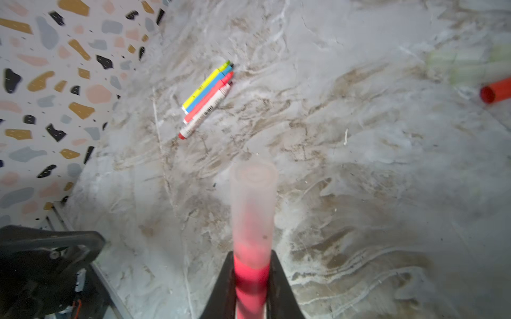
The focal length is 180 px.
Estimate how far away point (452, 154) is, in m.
0.16
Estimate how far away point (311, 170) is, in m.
0.21
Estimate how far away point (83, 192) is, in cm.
45.2
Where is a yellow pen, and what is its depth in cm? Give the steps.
Position in the image: (226, 64)
Opposite edges: (182, 108), (228, 60)
Size in pixels = √((228 − 182)² + (108 − 60)²) = 66 px
True size ≈ 12.1 cm
Distance = focal length × true size ÷ size in pixels = 180 × 12.1 ÷ 66 = 33.0 cm
